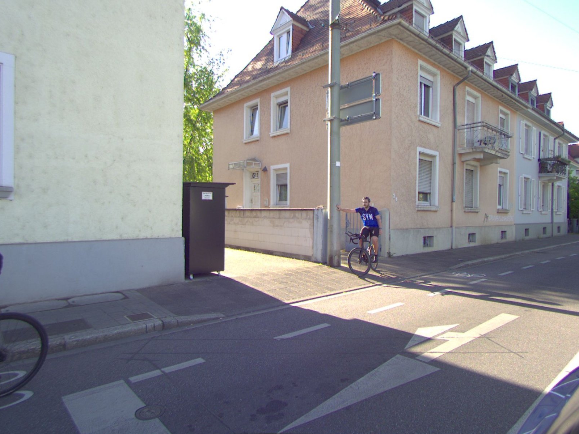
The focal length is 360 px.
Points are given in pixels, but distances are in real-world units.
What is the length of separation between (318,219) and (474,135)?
1132 cm

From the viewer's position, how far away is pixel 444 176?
1484 cm

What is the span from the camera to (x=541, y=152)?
79.0 ft

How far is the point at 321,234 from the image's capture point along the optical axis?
9.97m

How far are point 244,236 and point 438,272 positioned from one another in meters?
6.29

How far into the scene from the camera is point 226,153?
1976 cm

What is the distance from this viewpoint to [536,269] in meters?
10.4

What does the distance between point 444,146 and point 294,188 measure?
6.31 metres

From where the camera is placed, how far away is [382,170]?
12524mm

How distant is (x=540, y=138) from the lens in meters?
24.0

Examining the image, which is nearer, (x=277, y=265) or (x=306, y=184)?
(x=277, y=265)

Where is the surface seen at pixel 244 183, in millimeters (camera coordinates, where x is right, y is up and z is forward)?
(-2357, 1684, 18525)

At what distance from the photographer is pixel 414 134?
13223 mm

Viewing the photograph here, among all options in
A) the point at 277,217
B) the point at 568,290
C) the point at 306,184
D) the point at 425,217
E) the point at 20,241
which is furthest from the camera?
the point at 306,184

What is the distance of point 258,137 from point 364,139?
20.4 ft

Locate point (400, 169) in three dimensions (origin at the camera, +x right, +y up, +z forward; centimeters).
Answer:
(384, 159, 1265)

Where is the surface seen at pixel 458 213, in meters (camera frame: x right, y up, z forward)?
(7.25, 0.14, 15.82)

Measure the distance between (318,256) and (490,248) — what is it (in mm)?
9209

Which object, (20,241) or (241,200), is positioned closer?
(20,241)

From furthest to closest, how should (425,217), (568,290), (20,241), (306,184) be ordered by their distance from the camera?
1. (306,184)
2. (425,217)
3. (568,290)
4. (20,241)

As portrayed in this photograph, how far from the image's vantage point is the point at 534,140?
75.6 ft

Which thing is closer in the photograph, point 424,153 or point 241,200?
point 424,153

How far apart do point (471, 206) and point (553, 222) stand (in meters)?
14.1
